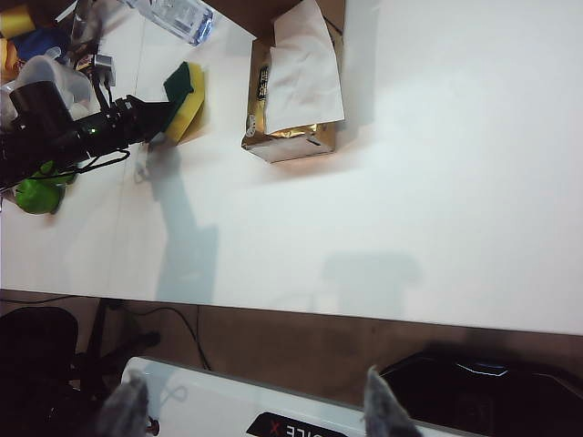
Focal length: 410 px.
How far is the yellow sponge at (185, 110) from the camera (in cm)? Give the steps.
True size ~ 12.1 cm
Edge pixels: (175, 141), (200, 67)
Size in pixels = sqrt((200 - 175)**2 + (141 - 67)**2) = 78 px
Depth = focal length * true size / size in pixels = 410 * 12.1 / 78 = 63.6 cm
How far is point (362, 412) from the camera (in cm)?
39.0
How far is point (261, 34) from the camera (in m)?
0.485
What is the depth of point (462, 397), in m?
0.957
